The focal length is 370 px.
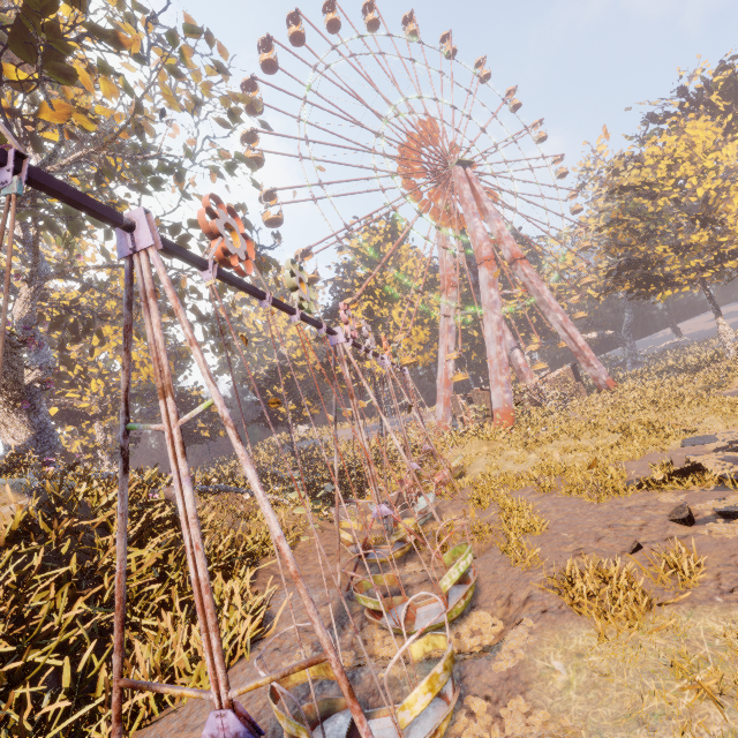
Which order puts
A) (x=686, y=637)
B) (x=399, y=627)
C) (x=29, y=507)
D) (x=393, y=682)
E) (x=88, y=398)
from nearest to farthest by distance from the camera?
(x=686, y=637)
(x=393, y=682)
(x=399, y=627)
(x=29, y=507)
(x=88, y=398)

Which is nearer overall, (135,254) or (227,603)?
(135,254)

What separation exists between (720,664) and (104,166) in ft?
69.1

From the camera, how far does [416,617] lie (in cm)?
690

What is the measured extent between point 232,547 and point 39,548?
453 cm

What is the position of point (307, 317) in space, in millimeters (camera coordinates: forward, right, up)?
(7496, -1253, 1042)

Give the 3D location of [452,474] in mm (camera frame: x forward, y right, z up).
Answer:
(18688, 4234, -5343)

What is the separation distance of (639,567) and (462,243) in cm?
3983

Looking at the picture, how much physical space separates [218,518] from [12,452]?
975 cm

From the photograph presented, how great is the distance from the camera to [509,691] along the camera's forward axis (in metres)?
4.97

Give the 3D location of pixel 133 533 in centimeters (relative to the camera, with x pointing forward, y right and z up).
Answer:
(920, -588, -409)

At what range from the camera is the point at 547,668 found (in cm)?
509

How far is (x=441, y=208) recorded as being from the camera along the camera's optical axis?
41.1 meters

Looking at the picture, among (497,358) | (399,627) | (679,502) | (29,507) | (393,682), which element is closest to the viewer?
(393,682)

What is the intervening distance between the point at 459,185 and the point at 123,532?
41559mm

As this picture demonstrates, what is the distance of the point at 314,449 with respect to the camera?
158 ft

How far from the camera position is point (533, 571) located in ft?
24.4

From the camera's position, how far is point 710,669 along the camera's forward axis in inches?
162

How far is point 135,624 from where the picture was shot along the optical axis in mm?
7785

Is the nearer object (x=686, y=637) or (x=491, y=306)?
(x=686, y=637)

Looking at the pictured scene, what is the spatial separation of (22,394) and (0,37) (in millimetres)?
13711

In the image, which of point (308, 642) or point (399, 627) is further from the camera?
point (308, 642)

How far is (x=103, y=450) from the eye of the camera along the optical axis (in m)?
39.6
